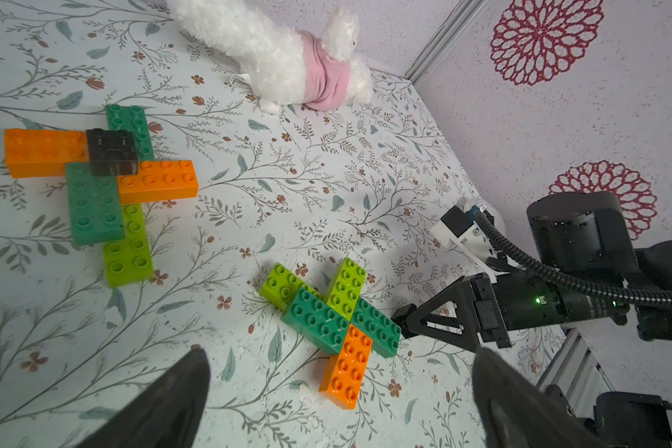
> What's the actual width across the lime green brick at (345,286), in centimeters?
3.7cm
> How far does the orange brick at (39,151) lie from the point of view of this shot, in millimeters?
224mm
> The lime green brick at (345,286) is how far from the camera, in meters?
0.309m
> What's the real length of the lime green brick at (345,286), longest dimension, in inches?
2.3in
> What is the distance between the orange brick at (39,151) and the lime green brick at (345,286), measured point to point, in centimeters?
29.2cm
